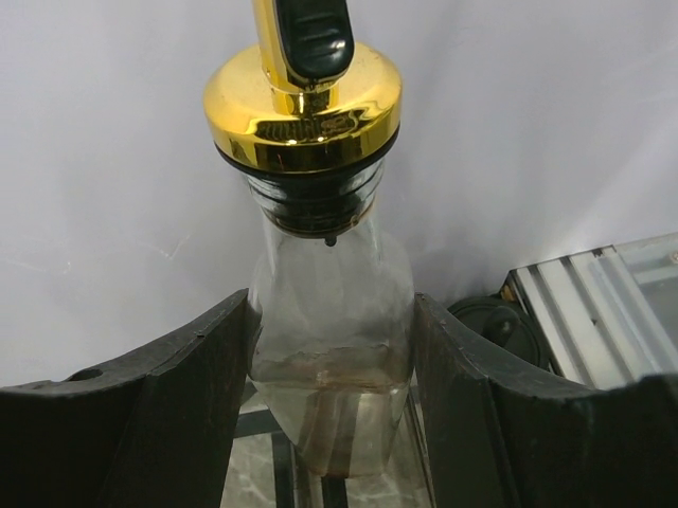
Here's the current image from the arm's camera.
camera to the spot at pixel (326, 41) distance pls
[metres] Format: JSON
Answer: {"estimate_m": 0.068}
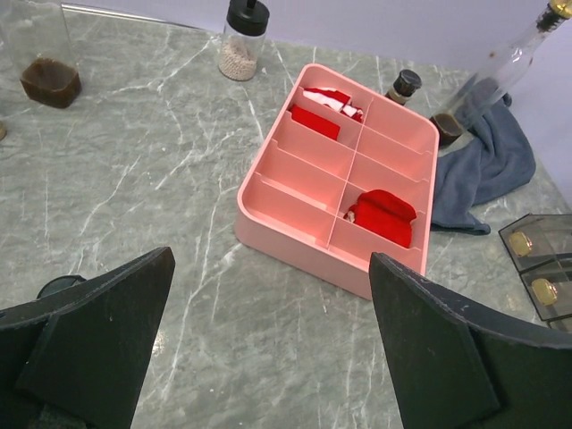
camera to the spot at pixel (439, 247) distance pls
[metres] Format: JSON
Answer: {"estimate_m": 0.548}
